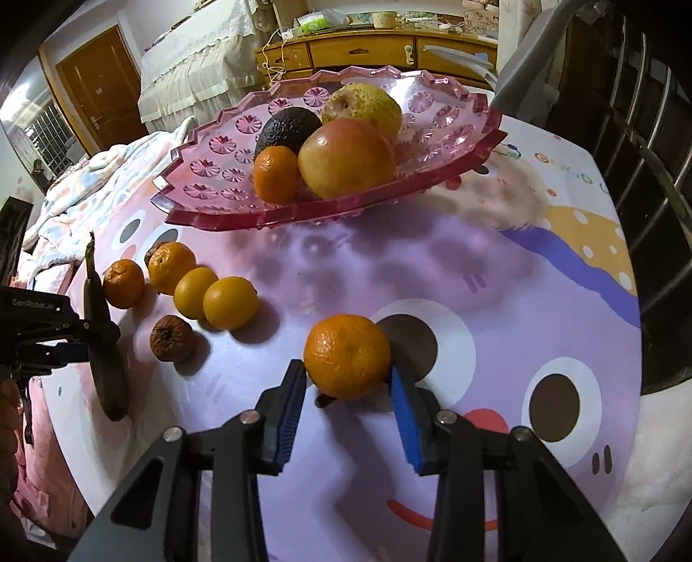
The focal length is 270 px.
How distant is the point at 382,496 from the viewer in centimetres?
10.3

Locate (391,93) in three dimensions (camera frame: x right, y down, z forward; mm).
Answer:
(48, -222, 222)

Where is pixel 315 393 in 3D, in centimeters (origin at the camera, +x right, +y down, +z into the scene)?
(-1.7, 5.1, 13.5)

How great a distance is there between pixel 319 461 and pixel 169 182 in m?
0.213

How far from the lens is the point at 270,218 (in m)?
0.103

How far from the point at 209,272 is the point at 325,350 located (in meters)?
0.106

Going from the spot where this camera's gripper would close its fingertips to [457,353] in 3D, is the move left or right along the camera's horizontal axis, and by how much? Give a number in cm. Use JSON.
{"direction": "right", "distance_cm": 5.9}

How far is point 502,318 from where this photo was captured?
0.138 metres

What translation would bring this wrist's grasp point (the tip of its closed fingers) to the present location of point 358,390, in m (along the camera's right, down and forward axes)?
(0.004, 0.003, -0.020)

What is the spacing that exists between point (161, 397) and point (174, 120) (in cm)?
216.7

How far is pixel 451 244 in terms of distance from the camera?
0.168 m

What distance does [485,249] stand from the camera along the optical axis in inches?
6.40

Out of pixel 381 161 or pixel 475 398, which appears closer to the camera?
pixel 475 398

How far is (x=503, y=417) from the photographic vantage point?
0.368 ft

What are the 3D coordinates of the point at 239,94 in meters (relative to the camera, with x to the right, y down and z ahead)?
(-0.602, -1.140, 1.070)

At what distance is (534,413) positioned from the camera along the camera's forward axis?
109mm

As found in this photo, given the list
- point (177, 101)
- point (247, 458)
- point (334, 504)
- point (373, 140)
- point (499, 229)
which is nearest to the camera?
point (247, 458)

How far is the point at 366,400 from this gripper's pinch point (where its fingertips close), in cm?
1.9

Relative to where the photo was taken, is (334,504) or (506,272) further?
(506,272)

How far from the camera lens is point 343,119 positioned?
0.490 ft

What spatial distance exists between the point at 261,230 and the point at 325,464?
0.575ft

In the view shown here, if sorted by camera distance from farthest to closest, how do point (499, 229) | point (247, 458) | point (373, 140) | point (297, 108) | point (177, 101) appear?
1. point (177, 101)
2. point (297, 108)
3. point (499, 229)
4. point (373, 140)
5. point (247, 458)

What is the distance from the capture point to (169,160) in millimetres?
631

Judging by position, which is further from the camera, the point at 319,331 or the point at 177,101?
the point at 177,101

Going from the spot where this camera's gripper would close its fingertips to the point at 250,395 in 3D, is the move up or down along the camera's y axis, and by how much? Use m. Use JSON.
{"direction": "down", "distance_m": 0.020}

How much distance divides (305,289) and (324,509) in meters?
0.131

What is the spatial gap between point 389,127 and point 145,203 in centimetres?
34.0
